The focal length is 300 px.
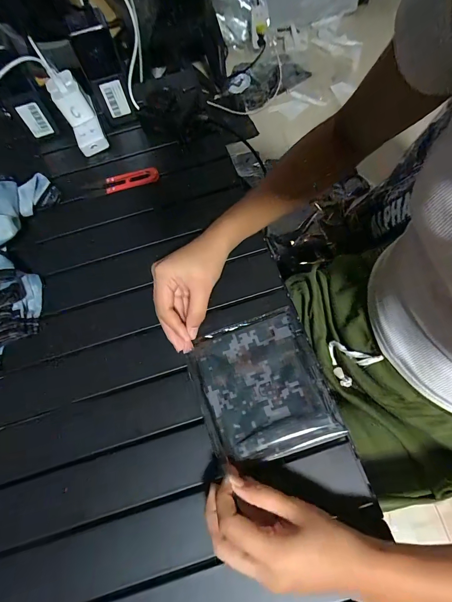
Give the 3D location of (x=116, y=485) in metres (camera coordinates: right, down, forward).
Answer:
(-0.109, 0.184, 0.302)

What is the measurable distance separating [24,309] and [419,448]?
0.494 meters

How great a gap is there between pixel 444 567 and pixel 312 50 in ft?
5.155

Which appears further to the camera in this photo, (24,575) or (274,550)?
(24,575)

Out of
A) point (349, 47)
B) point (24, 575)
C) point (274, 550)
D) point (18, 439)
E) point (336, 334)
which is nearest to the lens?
point (274, 550)

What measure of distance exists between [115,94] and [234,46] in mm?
1043

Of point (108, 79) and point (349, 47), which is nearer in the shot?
point (108, 79)

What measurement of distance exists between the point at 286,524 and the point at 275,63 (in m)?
1.349

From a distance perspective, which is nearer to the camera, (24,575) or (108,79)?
(24,575)

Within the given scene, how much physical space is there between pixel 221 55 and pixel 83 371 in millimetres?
1371

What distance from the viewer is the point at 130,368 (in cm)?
34.8

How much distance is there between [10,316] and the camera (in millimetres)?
359

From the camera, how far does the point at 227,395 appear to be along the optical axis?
31.1cm

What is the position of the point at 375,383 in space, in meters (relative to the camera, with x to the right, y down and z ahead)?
(0.181, 0.100, 0.369)

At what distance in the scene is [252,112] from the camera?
3.597 ft

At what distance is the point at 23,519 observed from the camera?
293 millimetres

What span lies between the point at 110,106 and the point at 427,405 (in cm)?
59.8

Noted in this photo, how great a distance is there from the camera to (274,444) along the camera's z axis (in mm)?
293

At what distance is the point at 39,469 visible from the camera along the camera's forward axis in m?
0.312

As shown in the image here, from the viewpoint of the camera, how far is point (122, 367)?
0.348 meters

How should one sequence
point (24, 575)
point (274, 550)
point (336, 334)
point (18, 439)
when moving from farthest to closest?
point (336, 334) > point (18, 439) > point (24, 575) > point (274, 550)

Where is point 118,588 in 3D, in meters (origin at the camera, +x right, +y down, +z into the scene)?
(-0.096, 0.256, 0.271)

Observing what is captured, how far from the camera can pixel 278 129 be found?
1085mm
